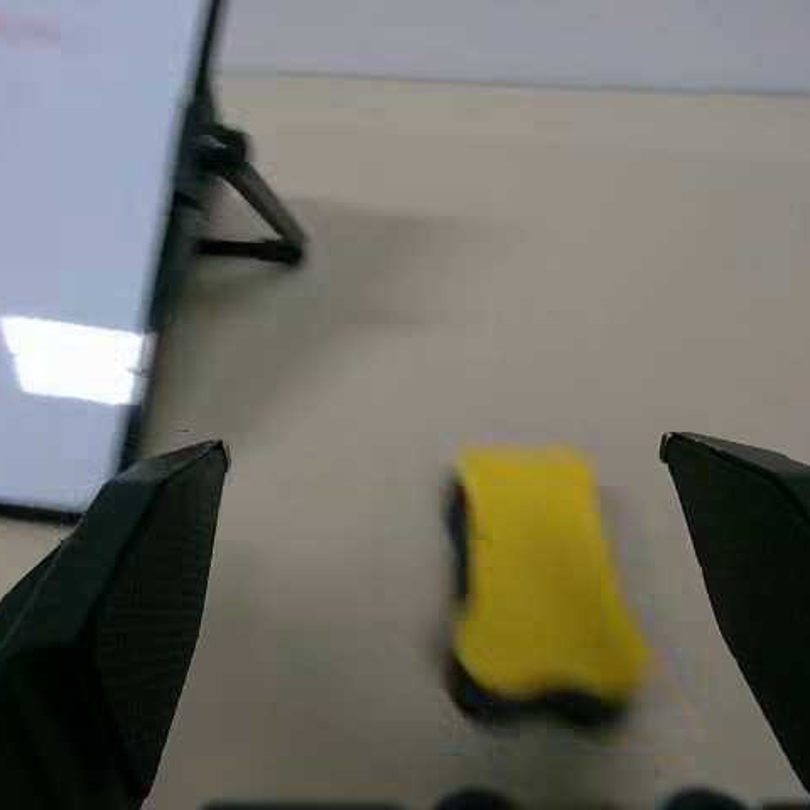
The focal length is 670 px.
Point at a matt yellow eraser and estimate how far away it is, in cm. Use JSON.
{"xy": [540, 572], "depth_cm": 15.6}
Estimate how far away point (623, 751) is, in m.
0.134
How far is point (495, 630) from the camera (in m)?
0.148
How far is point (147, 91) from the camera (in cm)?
19.3
